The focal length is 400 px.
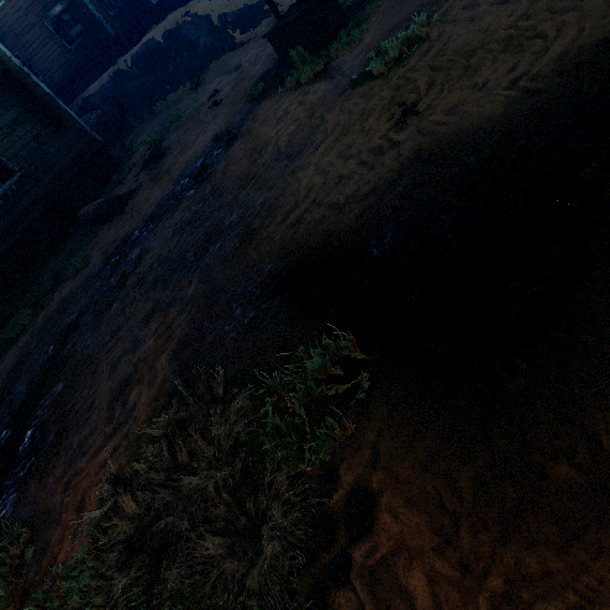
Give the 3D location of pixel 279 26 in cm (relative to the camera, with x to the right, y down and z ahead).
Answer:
(-55, -648, 915)

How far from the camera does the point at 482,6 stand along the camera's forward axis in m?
5.18

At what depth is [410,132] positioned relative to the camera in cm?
427

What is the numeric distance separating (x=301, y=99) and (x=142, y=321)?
16.8 ft

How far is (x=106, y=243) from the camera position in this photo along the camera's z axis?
928 cm

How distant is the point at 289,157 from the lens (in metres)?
5.90

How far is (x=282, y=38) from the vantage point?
9.45 metres

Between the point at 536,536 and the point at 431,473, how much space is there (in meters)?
0.54

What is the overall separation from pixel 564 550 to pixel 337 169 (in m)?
4.17

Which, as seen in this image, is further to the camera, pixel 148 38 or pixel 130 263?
pixel 148 38

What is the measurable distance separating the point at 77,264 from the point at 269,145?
5436mm

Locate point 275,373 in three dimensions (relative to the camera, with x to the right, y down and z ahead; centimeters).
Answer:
(-20, 51, 299)

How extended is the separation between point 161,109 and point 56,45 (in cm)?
1086

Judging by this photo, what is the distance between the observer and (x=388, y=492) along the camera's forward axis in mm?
2143

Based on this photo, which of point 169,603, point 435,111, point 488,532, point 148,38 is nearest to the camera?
point 488,532

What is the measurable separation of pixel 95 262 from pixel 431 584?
8.97 meters

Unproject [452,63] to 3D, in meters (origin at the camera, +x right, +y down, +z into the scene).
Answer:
(1.84, -3.00, 4.71)

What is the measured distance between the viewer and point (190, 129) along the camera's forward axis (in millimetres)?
12111

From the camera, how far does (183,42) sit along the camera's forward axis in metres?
17.5

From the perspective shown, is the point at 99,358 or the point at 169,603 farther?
the point at 99,358

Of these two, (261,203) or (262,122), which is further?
(262,122)

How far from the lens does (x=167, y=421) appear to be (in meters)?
3.20

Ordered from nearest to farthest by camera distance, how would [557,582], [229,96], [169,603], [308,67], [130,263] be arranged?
[557,582], [169,603], [130,263], [308,67], [229,96]
